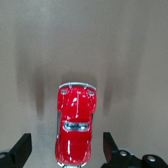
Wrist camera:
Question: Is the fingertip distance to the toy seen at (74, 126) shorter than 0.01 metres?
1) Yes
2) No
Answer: 2

